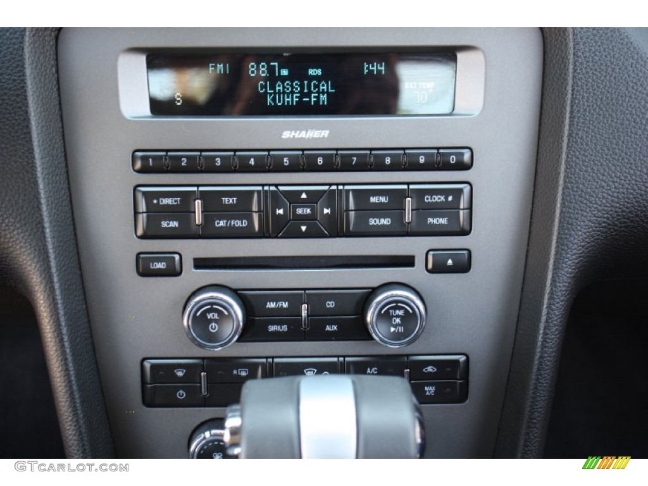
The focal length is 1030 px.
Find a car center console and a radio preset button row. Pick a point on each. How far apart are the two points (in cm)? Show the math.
Car center console: at (301, 216), depth ≈ 59.4 cm
Radio preset button row: at (298, 161), depth ≈ 58.6 cm
Difference across the image ≈ 3.1 cm
Depth difference = 59.4 − 58.6 = 0.8 cm
Distance = √(difference across the image² + depth difference²) = √(3.1² + 0.8²) = 3.2 cm
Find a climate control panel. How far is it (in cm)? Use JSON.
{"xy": [240, 370], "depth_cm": 61.6}
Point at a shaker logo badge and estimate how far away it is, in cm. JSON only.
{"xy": [305, 134], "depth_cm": 58.5}
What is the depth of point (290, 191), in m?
0.590
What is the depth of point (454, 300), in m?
0.614
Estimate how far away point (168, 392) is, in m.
0.620
